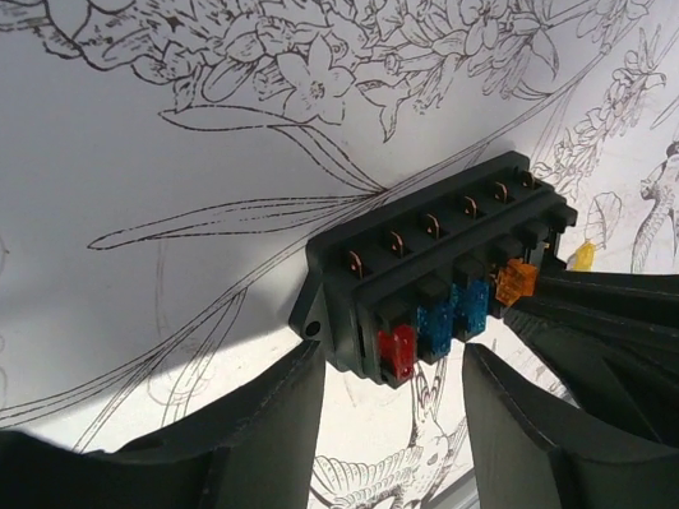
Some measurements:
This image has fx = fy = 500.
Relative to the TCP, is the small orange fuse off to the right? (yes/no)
yes
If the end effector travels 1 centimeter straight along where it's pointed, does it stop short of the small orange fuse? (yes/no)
yes
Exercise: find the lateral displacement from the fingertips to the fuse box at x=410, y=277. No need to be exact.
1 centimeter to the right
